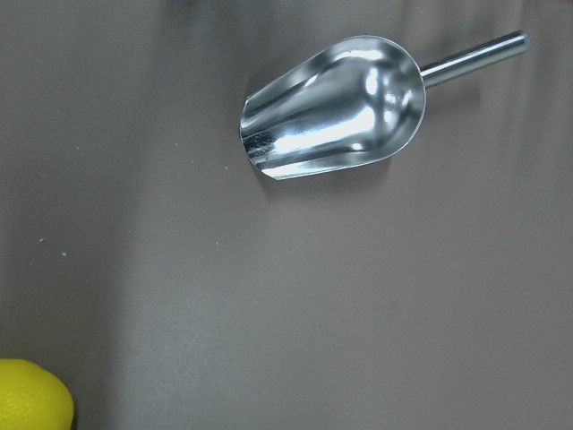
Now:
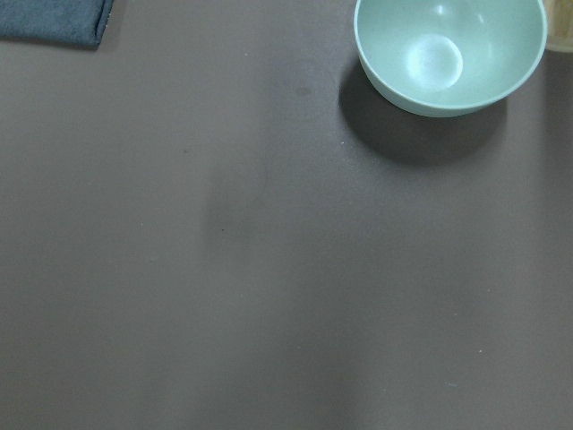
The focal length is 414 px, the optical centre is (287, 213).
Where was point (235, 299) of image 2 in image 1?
out of view
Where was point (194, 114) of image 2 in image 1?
out of view
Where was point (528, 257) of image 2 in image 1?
[137, 66]
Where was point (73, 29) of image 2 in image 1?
out of view
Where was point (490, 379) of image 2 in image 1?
[82, 173]
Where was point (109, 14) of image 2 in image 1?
out of view
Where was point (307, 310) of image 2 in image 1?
out of view
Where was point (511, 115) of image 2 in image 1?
out of view
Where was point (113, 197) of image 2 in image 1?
out of view
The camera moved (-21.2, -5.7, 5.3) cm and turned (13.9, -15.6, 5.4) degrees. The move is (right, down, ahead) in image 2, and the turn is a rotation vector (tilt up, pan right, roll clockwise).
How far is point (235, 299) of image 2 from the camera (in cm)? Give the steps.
Match in image 1: out of view, so can't triangulate
Estimated depth ≈ 32.5 cm
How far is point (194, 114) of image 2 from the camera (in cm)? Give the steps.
Match in image 1: out of view, so can't triangulate
Estimated depth ≈ 35.9 cm
